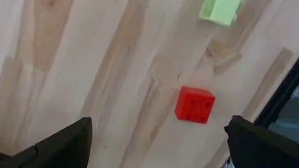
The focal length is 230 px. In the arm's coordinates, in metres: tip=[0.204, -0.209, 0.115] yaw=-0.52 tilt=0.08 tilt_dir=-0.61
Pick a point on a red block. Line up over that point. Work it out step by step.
Red block: pixel (195, 104)
Going straight down, the gripper lands at: (138, 61)
Error right in the image ≈ 0.055 m
Error up in the image ≈ -0.039 m
Image right, in the arm's axes = (cos(yaw), sin(yaw)) = (cos(-0.52), sin(-0.52)) = (0.868, -0.497)
Image up, in the arm's axes = (-sin(yaw), cos(yaw)) = (0.497, 0.868)
Move = error right * image right + error up * image up = 0.055 * (0.868, -0.497) + (-0.039) * (0.497, 0.868) = (0.028, -0.061) m
Goal = tip + move = (0.204, -0.209) + (0.028, -0.061) = (0.232, -0.270) m
Distance to move = sqrt(0.028^2 + (-0.061)^2) = 0.067 m
Lined up before moving (within 0.02 m)? 0.067 >= 0.02, so no
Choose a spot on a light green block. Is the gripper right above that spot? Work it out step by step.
Light green block: pixel (221, 2)
Going straight down, the gripper lands at: (138, 61)
Error right in the image ≈ 0.066 m
Error up in the image ≈ 0.056 m
Image right, in the arm's axes = (cos(yaw), sin(yaw)) = (cos(-0.52), sin(-0.52)) = (0.868, -0.497)
Image up, in the arm's axes = (-sin(yaw), cos(yaw)) = (0.497, 0.868)
Move = error right * image right + error up * image up = 0.066 * (0.868, -0.497) + 0.056 * (0.497, 0.868) = (0.085, 0.016) m
Goal = tip + move = (0.204, -0.209) + (0.085, 0.016) = (0.289, -0.193) m
Distance to move = sqrt(0.085^2 + 0.016^2) = 0.086 m
Lined up (within 0.02 m)? 0.086 >= 0.02, so no
